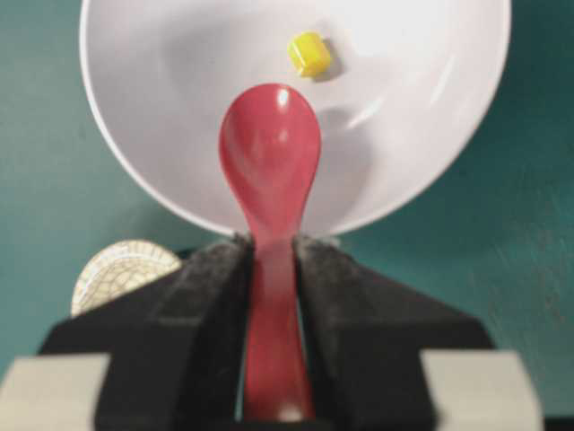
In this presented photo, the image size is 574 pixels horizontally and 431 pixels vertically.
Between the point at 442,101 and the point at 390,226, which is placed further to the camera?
the point at 390,226

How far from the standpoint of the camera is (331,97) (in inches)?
9.91

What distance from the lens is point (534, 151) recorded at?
25.1 cm

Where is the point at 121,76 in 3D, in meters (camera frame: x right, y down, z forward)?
(-0.063, -0.057, 0.226)

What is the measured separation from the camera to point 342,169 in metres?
0.234

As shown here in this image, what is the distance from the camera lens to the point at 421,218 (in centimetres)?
26.0

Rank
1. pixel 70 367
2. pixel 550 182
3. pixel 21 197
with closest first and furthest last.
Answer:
pixel 70 367 → pixel 550 182 → pixel 21 197

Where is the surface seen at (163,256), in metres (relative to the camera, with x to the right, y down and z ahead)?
(-0.052, 0.014, 0.251)

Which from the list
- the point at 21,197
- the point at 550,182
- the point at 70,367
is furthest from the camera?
the point at 21,197

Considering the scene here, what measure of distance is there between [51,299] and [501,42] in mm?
236

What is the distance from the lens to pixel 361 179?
0.224m

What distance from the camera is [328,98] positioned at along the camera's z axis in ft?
0.826

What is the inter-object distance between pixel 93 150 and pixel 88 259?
5.5 centimetres

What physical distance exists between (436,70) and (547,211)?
80mm

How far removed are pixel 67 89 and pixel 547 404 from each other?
26.8 centimetres

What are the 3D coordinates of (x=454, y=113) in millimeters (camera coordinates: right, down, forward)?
(59, -38, 202)

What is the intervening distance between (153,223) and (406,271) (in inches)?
4.80

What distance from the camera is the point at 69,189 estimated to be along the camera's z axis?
29.2 centimetres

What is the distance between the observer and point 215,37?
25.9cm

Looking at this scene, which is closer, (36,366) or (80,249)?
(36,366)

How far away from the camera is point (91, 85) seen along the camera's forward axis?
0.705ft

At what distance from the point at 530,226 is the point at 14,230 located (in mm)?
248

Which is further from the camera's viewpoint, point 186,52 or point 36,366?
point 186,52
